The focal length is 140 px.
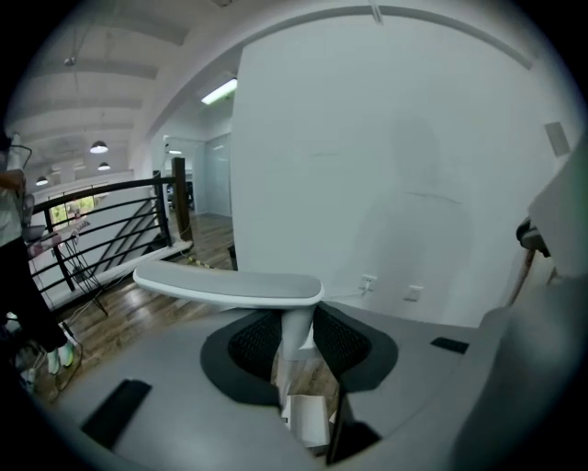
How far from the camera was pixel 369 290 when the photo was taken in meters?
0.703

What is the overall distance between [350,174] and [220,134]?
3.983 metres

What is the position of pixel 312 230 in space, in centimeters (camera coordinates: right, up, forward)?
(9.8, 2.1, 76.3)

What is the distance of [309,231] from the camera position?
77.3 centimetres

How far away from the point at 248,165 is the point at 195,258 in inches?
55.98

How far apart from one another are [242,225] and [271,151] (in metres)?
0.556

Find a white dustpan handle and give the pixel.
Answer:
(231, 286)

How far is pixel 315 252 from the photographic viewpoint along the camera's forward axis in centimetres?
79.2

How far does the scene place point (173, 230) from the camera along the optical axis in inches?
84.22

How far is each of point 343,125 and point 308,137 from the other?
0.603 feet

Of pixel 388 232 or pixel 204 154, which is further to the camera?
pixel 204 154

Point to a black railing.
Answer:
(105, 190)

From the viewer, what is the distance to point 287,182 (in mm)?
748

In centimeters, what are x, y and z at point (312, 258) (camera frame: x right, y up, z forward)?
(10.5, -14.1, 80.9)

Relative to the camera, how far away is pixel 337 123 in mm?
550

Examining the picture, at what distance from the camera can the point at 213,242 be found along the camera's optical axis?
202.9 cm

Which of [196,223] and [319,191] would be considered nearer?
[319,191]

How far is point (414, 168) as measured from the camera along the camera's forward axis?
469 mm

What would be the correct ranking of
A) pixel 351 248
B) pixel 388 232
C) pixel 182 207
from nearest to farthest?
pixel 388 232 < pixel 351 248 < pixel 182 207
